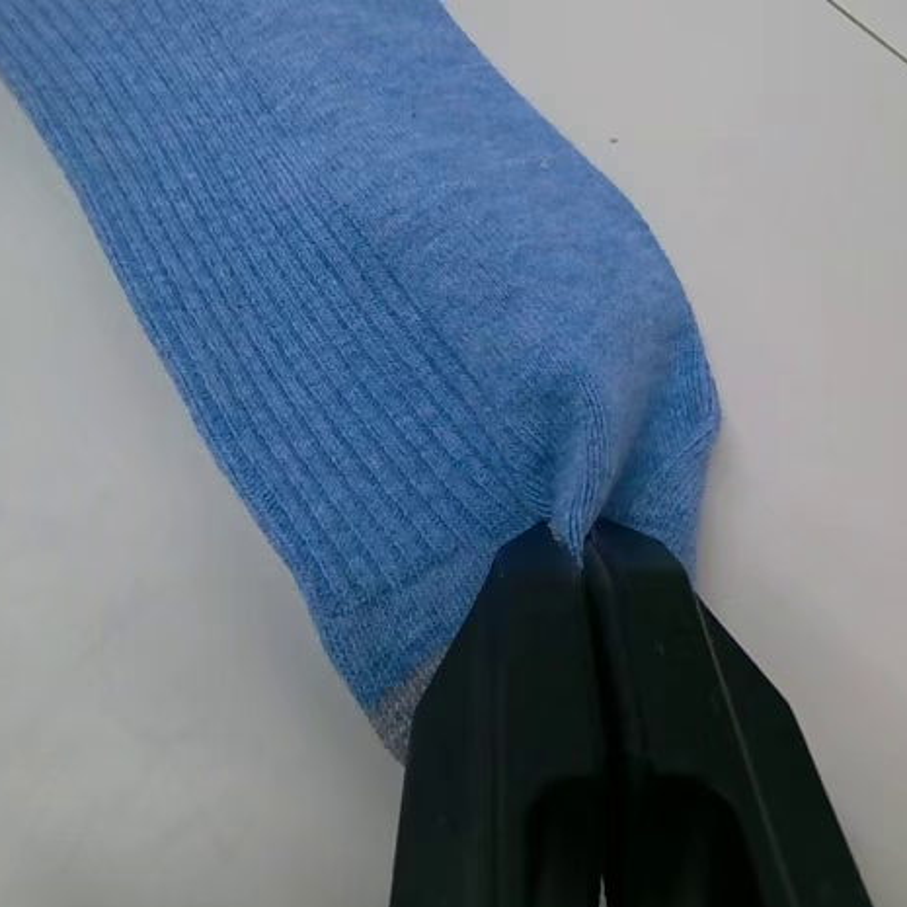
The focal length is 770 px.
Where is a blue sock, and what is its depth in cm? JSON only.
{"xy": [424, 336], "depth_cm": 10.8}
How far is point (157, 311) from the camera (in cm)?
11.0
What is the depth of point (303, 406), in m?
0.104
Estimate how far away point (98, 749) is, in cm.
9.5
